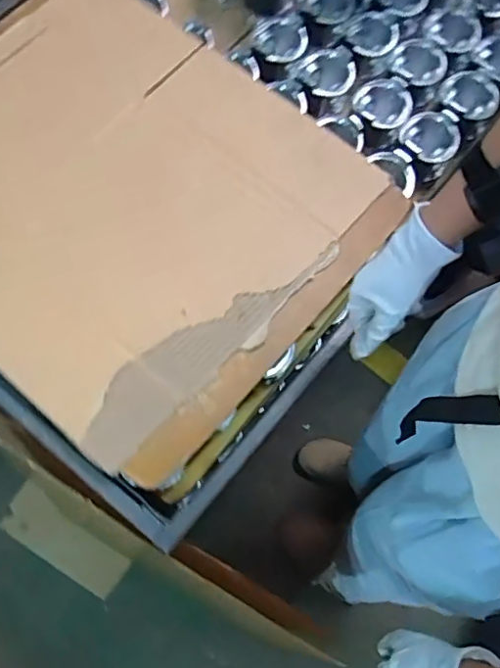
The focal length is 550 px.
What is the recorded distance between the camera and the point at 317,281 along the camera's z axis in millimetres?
716

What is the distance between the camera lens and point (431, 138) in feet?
2.82

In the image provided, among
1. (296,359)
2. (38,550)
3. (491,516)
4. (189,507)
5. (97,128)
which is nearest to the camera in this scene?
(491,516)

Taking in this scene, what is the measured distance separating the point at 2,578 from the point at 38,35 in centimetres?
112.8

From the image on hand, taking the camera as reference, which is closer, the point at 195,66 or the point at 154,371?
the point at 154,371

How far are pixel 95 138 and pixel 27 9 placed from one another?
0.897 ft

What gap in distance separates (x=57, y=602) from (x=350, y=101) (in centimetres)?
121.7

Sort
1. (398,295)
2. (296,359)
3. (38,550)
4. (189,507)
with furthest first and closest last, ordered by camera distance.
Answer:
(38,550) > (296,359) > (189,507) > (398,295)

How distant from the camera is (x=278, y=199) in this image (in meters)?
0.85

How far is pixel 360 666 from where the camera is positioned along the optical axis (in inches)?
45.19

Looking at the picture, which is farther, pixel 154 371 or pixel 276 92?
pixel 276 92

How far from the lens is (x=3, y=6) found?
899 millimetres

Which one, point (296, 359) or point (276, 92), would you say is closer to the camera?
point (296, 359)

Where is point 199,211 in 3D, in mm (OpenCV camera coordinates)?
(-78, -181, 861)

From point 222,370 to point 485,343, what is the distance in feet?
1.00

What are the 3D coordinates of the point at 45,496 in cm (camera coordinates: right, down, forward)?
(-45.3, 35.9, 116.7)

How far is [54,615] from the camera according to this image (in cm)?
122.7

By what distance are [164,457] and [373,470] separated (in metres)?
0.43

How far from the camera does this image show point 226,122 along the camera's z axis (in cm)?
83.4

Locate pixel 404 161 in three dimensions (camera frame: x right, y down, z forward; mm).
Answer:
(211, -233, 813)

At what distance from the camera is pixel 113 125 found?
0.80 metres

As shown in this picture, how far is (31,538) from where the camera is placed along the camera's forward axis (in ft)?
3.79

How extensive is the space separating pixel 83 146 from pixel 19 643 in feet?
3.56
